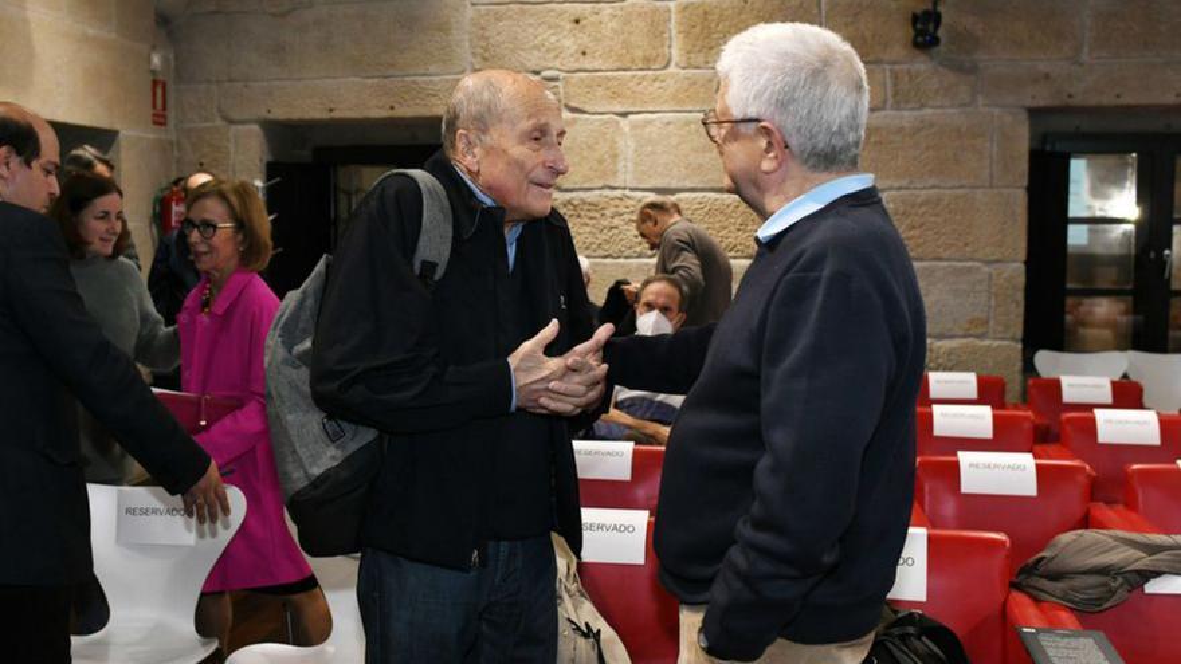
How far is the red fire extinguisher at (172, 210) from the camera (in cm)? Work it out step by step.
Edge pixels: (174, 185), (168, 232)
Actual span ≈ 25.9 cm
Span in the image = √((174 − 168)² + (232 − 185)²) = 47 px
Focal length ≈ 1170 px
Distance from the camera = focal length × actual span ÷ span in the image = 1170 × 25.9 ÷ 47 = 644.7 cm
